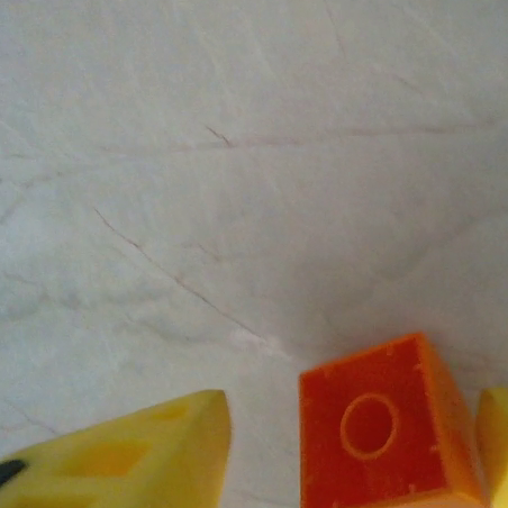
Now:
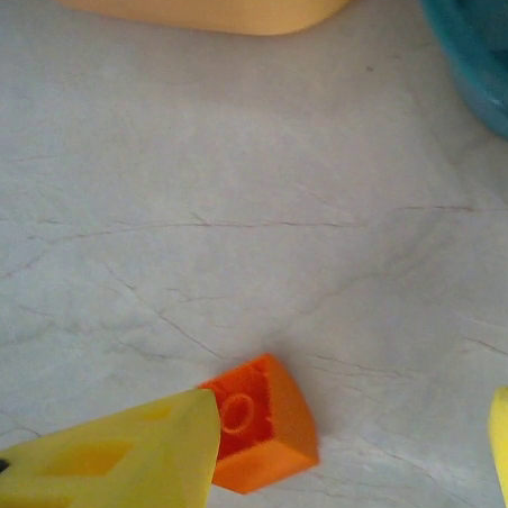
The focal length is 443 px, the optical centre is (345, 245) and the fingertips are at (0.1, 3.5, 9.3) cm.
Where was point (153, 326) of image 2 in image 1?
[171, 297]
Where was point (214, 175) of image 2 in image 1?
[234, 63]
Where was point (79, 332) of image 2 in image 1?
[79, 306]
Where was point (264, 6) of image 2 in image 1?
out of view
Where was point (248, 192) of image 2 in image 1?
[290, 86]
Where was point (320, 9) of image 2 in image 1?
out of view
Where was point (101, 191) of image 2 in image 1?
[77, 105]
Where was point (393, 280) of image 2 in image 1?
out of view
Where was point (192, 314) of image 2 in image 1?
[223, 279]
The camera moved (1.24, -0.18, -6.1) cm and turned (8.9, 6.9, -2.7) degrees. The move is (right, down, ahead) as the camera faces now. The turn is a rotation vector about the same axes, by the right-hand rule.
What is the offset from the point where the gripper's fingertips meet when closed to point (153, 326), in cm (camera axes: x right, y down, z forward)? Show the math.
Match in image 1: (171, 297)
Lens distortion: small
Without the rotation = (171, 297) rotated by (-8.9, -6.9, 2.7) degrees = (95, 364)
Shift in x = 95 − 153 = -58 px
Pixels from centre = 95 − 345 = -250 px
Depth = (focal length × move right − pixels from centre × move ahead) / shift = (443 × 1.24 − (-250) × (-6.1)) / (-58) = (549.32 − 1525) / (-58) = -975.68 / (-58) = 16.8 cm
Right of the camera = (x − centre x) × depth / focal length = (153 − 345) × 16.8 / 443 = -7.3 cm
Down from the camera = (y − centre y) × depth / focal length = (326 − 245) × 16.8 / 443 = 3.1 cm
Offset = (right, down, depth) − fingertips = (-7.3, 3.1, 16.8) − (0.1, 3.5, 9.3) = (-7.4, -0.4, 7.5) cm
Would closing now pinch that exact spot? no
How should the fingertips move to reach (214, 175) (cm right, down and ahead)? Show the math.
Match in image 1: (234, 63)
Lens distortion: small
Without the rotation = (234, 63) rotated by (-8.9, -6.9, 2.7) degrees = (190, 128)
Shift in y = 128 − 175 = -47 px
Pixels from centre = 128 − 245 = -117 px
Depth = (focal length × move down − pixels from centre × move ahead) / shift = (443 × (-0.18) − (-117) × (-6.1)) / (-47) = (-79.74 − 713.7) / (-47) = -793.44 / (-47) = 16.9 cm
Right of the camera = (x − centre x) × depth / focal length = (214 − 345) × 16.9 / 443 = -5.0 cm
Down from the camera = (y − centre y) × depth / focal length = (175 − 245) × 16.9 / 443 = -2.7 cm
Offset = (right, down, depth) − fingertips = (-5.0, -2.7, 16.9) − (0.1, 3.5, 9.3) = (-5.1, -6.2, 7.6) cm
Would closing now pinch that exact spot? no
